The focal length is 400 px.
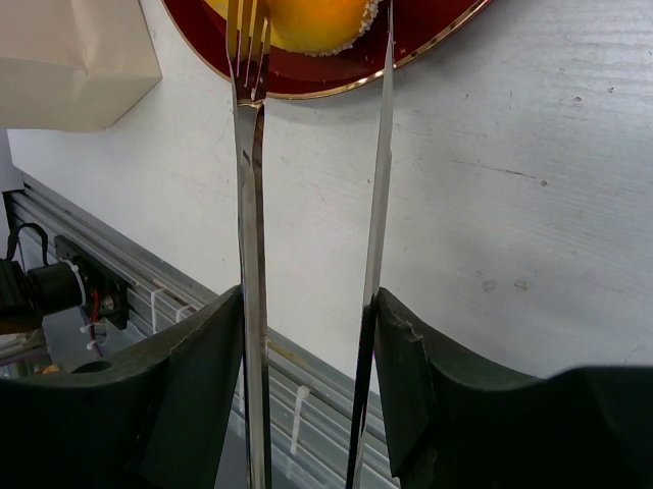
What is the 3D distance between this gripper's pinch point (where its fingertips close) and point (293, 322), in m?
0.156

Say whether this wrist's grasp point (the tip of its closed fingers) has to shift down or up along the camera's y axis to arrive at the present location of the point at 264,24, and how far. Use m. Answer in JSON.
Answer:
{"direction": "up", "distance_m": 0.098}

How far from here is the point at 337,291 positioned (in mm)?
264

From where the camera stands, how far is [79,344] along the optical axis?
0.646m

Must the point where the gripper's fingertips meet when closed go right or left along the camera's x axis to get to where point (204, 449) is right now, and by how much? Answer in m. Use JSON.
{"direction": "left", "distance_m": 0.024}

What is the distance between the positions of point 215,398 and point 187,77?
11.03 inches

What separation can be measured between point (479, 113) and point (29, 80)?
0.971 feet

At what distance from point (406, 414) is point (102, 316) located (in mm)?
543

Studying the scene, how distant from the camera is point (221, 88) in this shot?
0.288 metres

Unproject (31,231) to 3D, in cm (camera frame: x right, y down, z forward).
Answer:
(-50.5, -3.2, 67.4)

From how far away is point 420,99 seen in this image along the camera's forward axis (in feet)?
0.649

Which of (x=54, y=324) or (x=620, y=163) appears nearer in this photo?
(x=620, y=163)

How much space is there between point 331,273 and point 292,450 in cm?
17.7

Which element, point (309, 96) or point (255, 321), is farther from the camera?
point (309, 96)

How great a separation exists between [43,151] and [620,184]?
65.9cm

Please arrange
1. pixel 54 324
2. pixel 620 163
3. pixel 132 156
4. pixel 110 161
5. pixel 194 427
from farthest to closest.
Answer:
pixel 54 324, pixel 110 161, pixel 132 156, pixel 620 163, pixel 194 427

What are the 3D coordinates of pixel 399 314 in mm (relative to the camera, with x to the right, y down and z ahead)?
(20, 18, 112)

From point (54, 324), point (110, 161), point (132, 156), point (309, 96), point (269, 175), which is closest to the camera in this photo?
point (309, 96)

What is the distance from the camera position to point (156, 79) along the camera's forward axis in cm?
32.9

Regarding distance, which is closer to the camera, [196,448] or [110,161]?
[196,448]

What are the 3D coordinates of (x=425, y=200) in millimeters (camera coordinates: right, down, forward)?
(52, -26, 209)

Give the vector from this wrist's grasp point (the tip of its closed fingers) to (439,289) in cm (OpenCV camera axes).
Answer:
(6.7, 0.5, 6.7)

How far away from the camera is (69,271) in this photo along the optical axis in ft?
1.654

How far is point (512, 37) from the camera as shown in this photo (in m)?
0.166

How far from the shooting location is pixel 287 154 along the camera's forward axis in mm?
263

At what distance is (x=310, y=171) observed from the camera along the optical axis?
9.99 inches

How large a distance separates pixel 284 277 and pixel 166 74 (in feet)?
0.640
